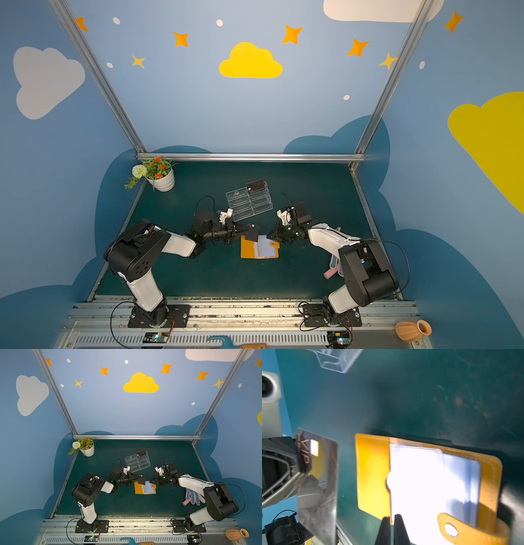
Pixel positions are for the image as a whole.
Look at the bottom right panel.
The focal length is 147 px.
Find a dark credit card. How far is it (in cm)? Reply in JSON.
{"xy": [321, 492], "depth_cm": 12.0}
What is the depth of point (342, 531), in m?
0.37
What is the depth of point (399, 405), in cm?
14.8
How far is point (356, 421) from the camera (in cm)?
21.6
